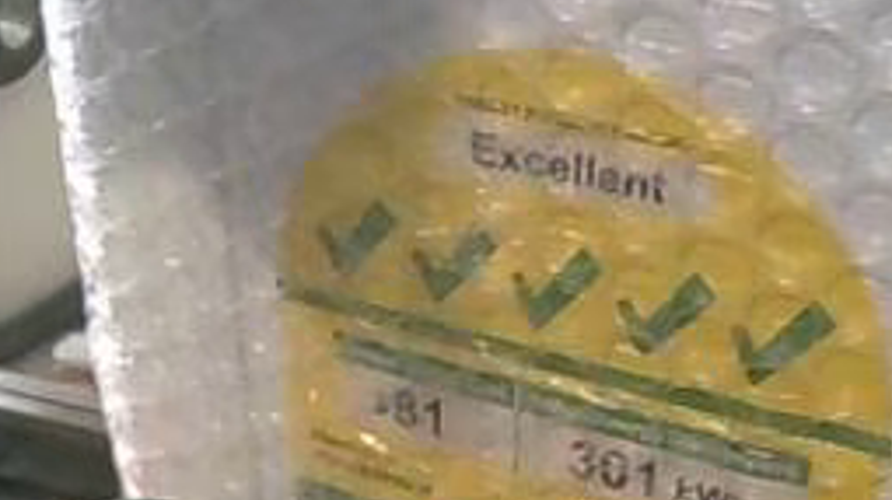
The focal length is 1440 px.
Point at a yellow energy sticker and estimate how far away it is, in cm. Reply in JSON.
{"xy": [585, 389], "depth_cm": 17.9}
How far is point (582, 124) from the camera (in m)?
0.156
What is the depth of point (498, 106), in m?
0.159
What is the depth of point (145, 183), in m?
0.192
